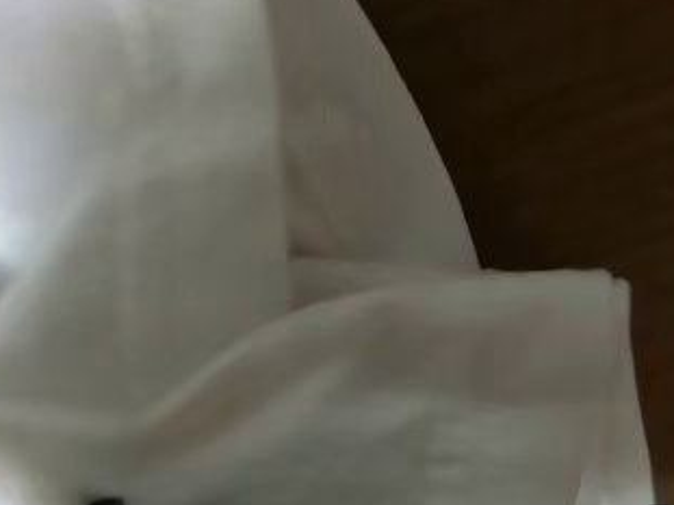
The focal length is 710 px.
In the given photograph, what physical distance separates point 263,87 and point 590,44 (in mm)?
45

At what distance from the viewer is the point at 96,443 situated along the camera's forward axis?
96mm

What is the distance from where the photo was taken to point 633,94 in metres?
0.097

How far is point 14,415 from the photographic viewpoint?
0.317 feet

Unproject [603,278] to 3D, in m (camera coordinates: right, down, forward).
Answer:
(0.038, 0.004, 0.097)

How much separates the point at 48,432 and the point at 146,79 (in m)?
0.049

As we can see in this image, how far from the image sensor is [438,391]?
0.308 ft

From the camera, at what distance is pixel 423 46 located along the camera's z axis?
9.9 centimetres

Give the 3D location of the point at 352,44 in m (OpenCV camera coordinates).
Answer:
(0.002, -0.028, 0.096)

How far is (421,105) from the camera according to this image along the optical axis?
0.100m

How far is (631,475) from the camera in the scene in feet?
0.310

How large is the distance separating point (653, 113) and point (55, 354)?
3.49 inches

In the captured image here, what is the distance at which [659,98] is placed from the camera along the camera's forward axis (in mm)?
96

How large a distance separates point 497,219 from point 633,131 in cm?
2.3

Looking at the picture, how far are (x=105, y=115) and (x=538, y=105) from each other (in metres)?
0.058

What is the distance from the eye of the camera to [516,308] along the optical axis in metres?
0.094

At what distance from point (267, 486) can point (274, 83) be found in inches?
2.16

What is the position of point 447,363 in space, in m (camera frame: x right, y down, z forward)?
(0.015, 0.015, 0.094)
